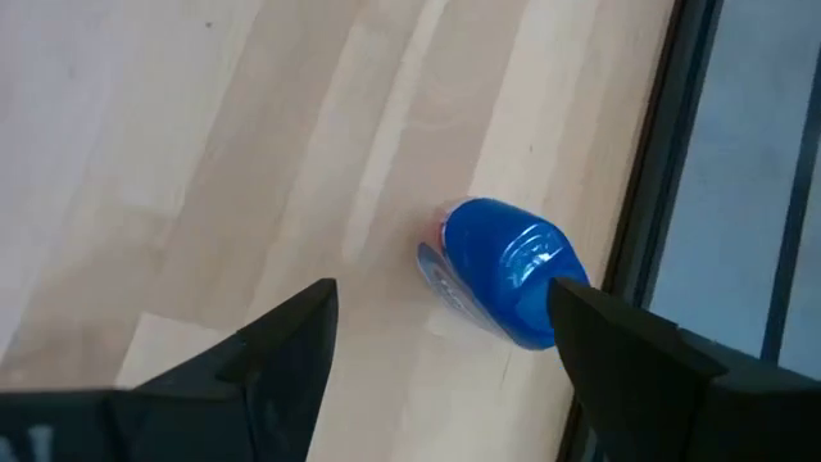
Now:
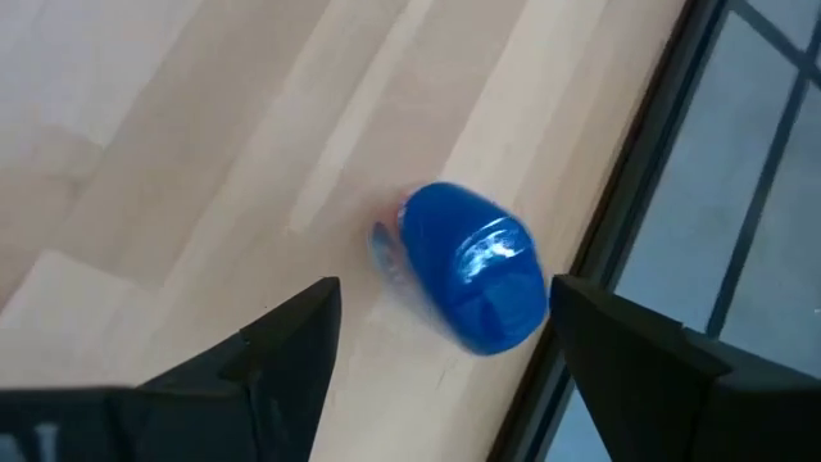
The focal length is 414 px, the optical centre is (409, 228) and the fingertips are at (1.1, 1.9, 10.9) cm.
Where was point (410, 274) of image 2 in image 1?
[458, 285]
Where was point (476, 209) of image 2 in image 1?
[512, 219]
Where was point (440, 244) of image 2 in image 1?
[484, 254]
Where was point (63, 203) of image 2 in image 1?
[150, 270]
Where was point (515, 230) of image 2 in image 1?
[550, 232]
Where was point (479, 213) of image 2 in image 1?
[515, 222]
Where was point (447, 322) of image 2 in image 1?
[498, 326]
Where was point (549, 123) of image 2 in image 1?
[566, 118]
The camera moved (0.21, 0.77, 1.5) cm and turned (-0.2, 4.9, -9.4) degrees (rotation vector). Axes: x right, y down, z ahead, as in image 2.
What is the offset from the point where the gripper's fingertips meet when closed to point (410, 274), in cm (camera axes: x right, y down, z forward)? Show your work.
In image 1: (458, 285)
Lens distortion: small
With the camera's turn undone = (458, 285) rotated by (0.2, -4.9, 9.4) degrees = (413, 288)
Parallax in y = 288 − 274 = 14 px
Pixels from centre = 288 − 228 = 60 px
Depth = (focal length × move down − pixels from centre × move ahead) ÷ parallax = (414 × 0.77 − 60 × 1.5) ÷ 14 = (318.78 − 90) ÷ 14 = 228.78 ÷ 14 = 16.3 cm
Right of the camera = (x − centre x) × depth ÷ focal length = (410 − 409) × 16.3 ÷ 414 = 0.0 cm
Down from the camera = (y − centre y) × depth ÷ focal length = (274 − 228) × 16.3 ÷ 414 = 1.8 cm
From the fingertips = (right, down, depth) − fingertips = (0.0, 1.8, 16.3) − (1.1, 1.9, 10.9) = (-1.1, -0.1, 5.4) cm
Between the fingers? no
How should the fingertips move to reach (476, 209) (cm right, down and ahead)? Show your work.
In image 1: (512, 219)
Lens distortion: small
With the camera's turn undone = (512, 219) rotated by (0.2, -4.9, 9.4) degrees = (475, 232)
Parallax in y = 232 − 209 = 23 px
Pixels from centre = 232 − 228 = 4 px
Depth = (focal length × move down − pixels from centre × move ahead) ÷ parallax = (414 × 0.77 − 4 × 1.5) ÷ 23 = (318.78 − 6) ÷ 23 = 312.78 ÷ 23 = 13.6 cm
Right of the camera = (x − centre x) × depth ÷ focal length = (476 − 409) × 13.6 ÷ 414 = 2.2 cm
Down from the camera = (y − centre y) × depth ÷ focal length = (209 − 228) × 13.6 ÷ 414 = -0.6 cm
From the fingertips = (right, down, depth) − fingertips = (2.2, -0.6, 13.6) − (1.1, 1.9, 10.9) = (1.1, -2.5, 2.7) cm
Between the fingers? no
